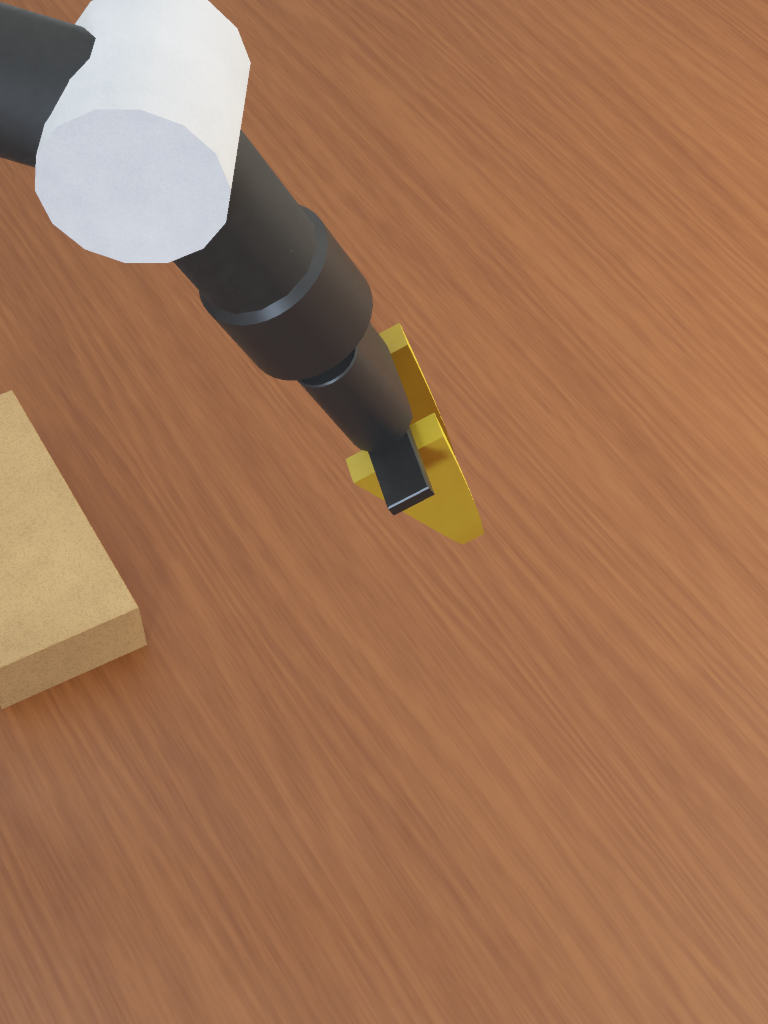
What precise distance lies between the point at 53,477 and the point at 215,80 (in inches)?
22.22

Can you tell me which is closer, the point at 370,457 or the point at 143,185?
the point at 143,185

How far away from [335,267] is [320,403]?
0.180ft

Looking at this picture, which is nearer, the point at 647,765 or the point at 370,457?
the point at 370,457

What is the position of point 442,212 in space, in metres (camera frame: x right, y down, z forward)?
(0.042, -0.213, 1.235)

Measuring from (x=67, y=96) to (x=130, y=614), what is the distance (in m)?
0.516

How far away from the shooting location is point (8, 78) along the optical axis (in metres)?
0.489

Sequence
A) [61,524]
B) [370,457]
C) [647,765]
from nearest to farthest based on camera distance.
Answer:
1. [370,457]
2. [647,765]
3. [61,524]

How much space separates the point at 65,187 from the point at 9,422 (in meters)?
0.589

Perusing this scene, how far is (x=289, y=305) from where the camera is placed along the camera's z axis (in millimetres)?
553

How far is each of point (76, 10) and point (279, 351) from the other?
37.15 inches

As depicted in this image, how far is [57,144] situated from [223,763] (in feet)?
1.698

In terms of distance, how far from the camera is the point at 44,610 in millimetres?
965

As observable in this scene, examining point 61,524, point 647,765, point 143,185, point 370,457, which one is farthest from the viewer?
point 61,524

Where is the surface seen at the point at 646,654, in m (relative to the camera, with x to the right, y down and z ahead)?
(0.148, 0.080, 0.977)

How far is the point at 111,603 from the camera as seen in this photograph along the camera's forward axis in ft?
3.172

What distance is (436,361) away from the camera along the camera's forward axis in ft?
3.727

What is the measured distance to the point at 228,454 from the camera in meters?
1.088

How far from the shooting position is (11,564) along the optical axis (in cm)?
98.8

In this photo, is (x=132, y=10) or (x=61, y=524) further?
(x=61, y=524)

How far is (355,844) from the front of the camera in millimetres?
904

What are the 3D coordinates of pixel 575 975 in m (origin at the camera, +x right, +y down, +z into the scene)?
(0.094, 0.228, 0.852)

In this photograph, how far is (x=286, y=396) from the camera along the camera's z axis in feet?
3.673
